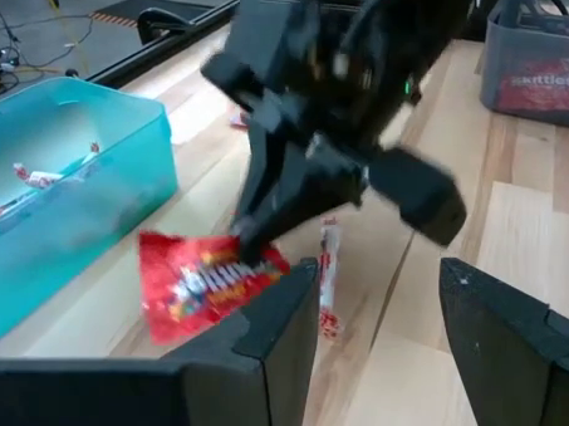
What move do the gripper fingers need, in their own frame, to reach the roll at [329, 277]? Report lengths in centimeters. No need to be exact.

2 to the left / 7 down / 13 forward

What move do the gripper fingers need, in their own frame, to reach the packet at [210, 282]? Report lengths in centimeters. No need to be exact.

8 to the left / 6 down / 9 forward

